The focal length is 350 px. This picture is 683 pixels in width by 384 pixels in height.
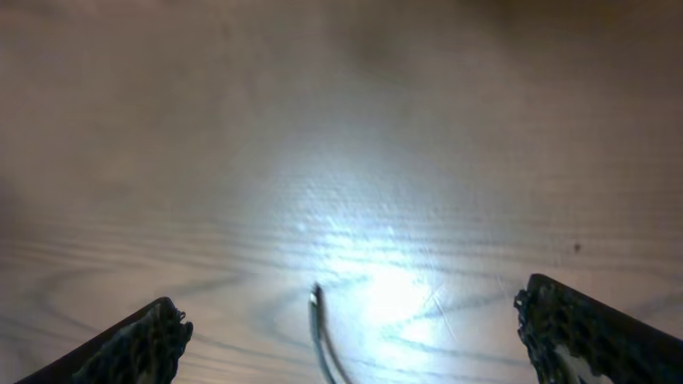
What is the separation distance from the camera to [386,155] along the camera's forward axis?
0.204 meters

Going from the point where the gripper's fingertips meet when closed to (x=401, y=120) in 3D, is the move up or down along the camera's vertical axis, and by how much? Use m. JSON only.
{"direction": "up", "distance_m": 0.075}

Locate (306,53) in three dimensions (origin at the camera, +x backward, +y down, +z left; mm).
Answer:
(-195, -77, 18)

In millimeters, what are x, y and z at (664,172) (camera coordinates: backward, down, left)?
(-180, -9, -171)

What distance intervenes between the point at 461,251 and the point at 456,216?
2.4 centimetres

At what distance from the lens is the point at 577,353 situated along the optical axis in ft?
0.242

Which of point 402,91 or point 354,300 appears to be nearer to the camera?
point 402,91

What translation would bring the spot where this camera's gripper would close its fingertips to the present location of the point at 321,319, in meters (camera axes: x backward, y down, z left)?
(-0.156, 0.059, 0.012)

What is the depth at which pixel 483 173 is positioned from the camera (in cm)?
19.8

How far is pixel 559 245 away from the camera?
0.203 m

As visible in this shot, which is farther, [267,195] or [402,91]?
[267,195]

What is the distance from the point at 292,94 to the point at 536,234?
6.51 inches

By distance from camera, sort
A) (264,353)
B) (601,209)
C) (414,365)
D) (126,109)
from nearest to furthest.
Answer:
(601,209) < (126,109) < (414,365) < (264,353)

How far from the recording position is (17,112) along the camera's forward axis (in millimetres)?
243

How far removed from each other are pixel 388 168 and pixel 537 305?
0.421 feet

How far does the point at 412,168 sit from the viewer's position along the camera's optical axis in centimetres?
20.4

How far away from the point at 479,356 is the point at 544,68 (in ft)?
0.617

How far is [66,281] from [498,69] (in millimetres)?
358

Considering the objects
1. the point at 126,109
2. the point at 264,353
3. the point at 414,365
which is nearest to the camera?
the point at 126,109

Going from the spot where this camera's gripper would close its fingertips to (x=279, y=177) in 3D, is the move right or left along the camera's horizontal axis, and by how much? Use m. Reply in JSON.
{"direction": "left", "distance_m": 0.038}

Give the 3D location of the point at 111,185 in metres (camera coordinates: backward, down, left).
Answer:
(-0.248, -0.004, 0.164)

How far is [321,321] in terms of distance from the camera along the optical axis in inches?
9.92

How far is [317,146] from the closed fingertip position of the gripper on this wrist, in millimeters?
132

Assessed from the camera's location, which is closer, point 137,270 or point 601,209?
point 601,209

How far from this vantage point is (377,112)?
198 mm

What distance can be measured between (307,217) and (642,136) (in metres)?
0.189

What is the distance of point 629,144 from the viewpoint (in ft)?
0.587
